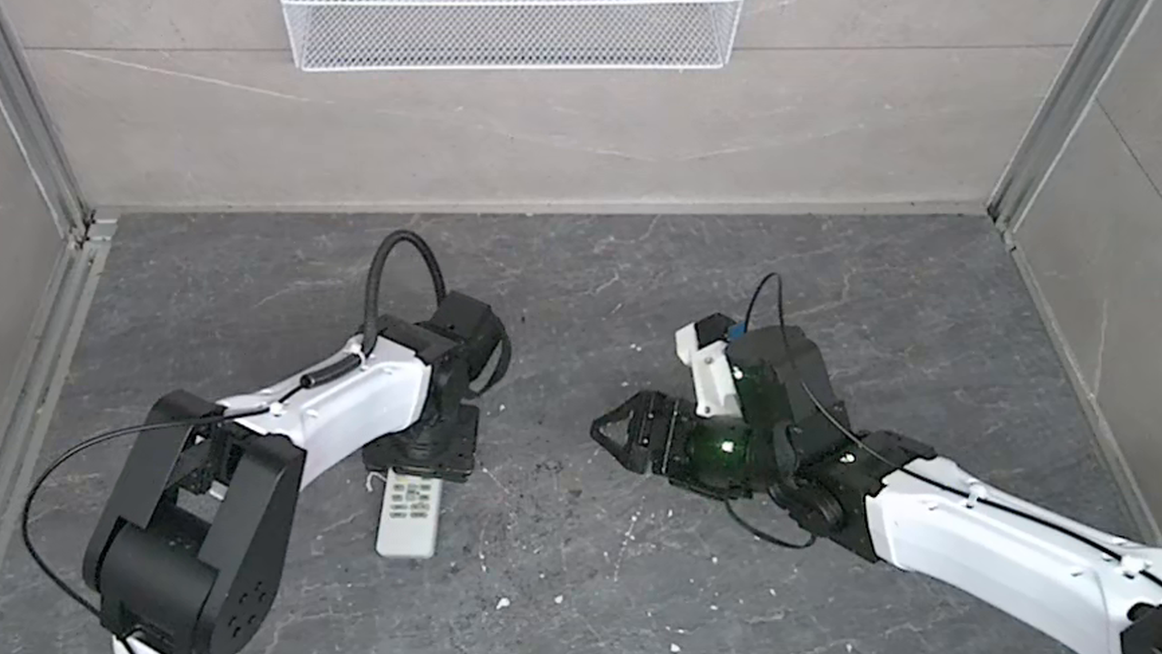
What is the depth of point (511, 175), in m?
1.219
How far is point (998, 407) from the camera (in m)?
1.057
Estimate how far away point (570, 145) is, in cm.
119.2
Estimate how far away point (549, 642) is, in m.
0.889
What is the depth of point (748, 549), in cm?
95.0
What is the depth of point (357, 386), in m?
0.646
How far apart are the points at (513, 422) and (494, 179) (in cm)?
33.8
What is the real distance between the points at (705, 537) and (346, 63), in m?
0.582
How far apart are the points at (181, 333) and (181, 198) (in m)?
0.221
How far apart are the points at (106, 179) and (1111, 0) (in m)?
1.162
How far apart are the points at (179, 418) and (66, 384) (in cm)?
60.5
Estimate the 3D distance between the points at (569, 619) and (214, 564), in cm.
46.0
